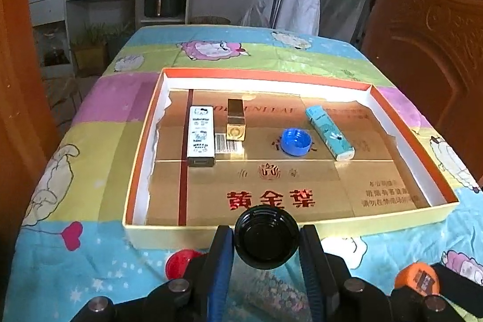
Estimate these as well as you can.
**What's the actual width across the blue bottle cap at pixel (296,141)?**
Probably around 3.4 centimetres.

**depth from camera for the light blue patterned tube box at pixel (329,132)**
That's 29.1 centimetres.

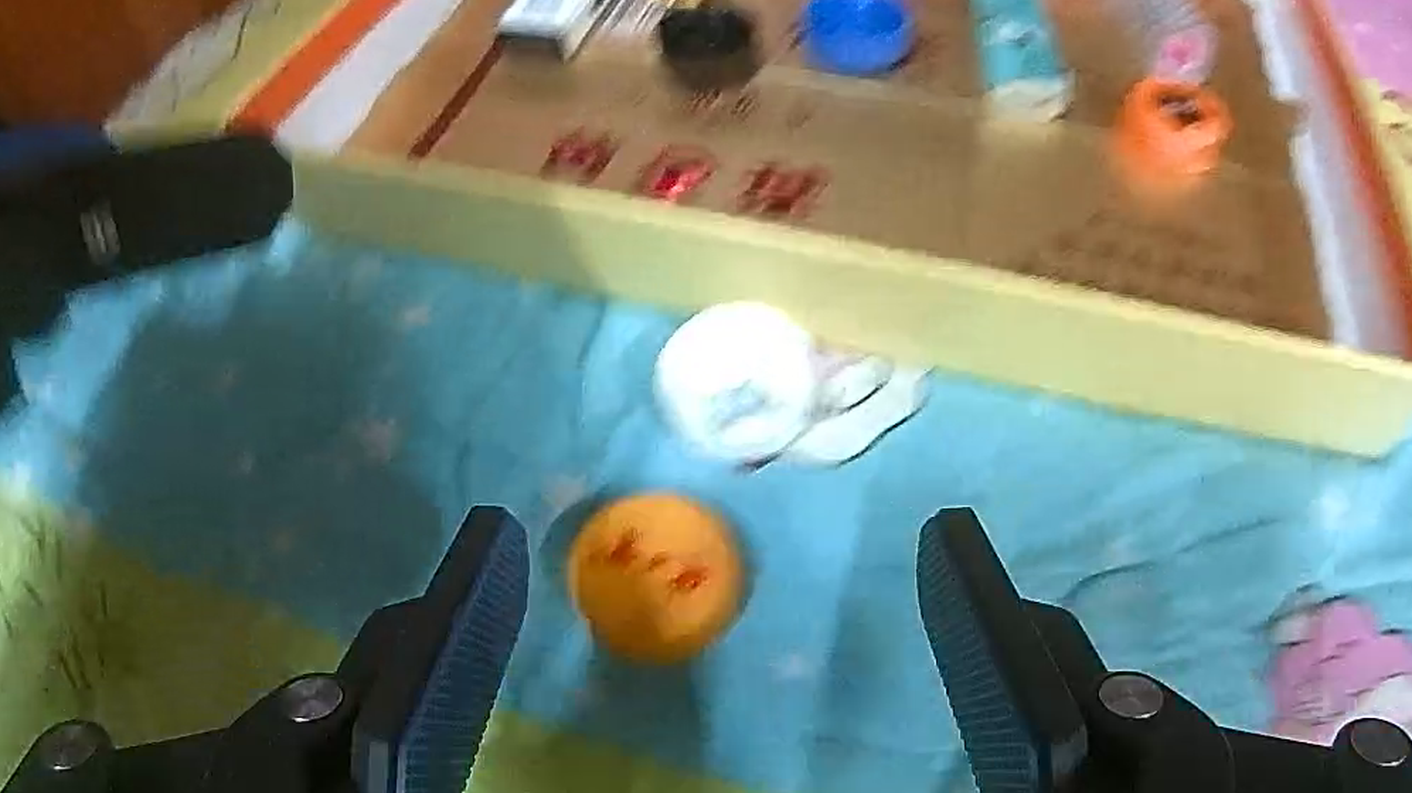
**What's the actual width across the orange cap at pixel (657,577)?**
Probably around 3.3 centimetres.

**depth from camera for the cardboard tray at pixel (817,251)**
That's 16.3 centimetres.

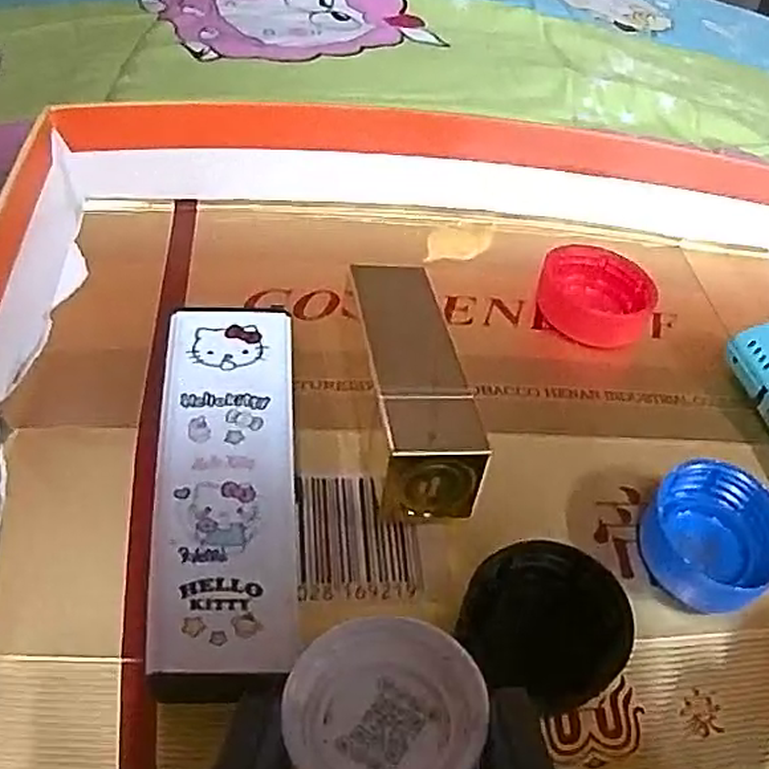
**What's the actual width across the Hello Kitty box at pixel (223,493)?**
Probably around 2.4 centimetres.

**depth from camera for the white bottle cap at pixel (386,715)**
That's 12.2 centimetres.

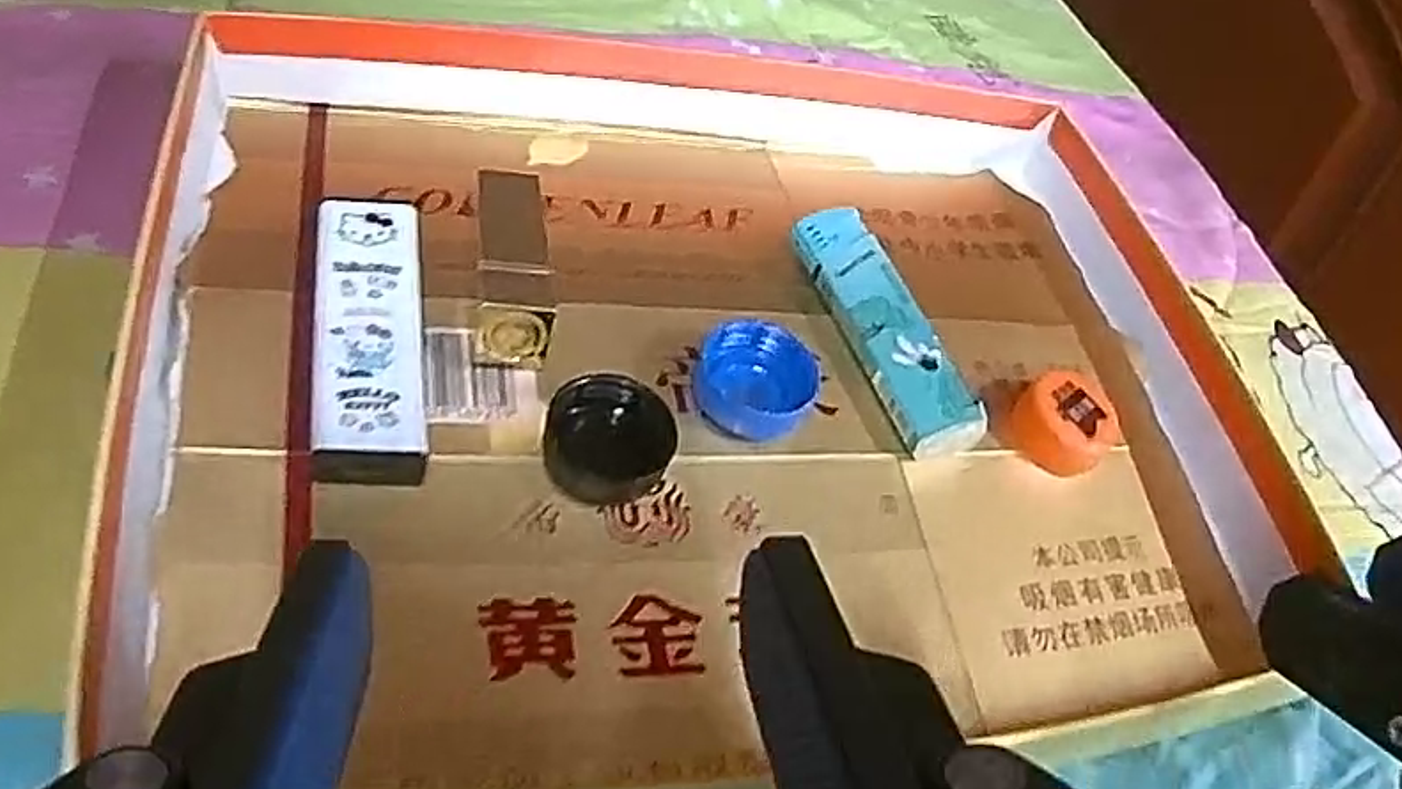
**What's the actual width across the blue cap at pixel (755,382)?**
Probably around 3.4 centimetres.

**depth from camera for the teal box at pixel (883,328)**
That's 28.5 centimetres.

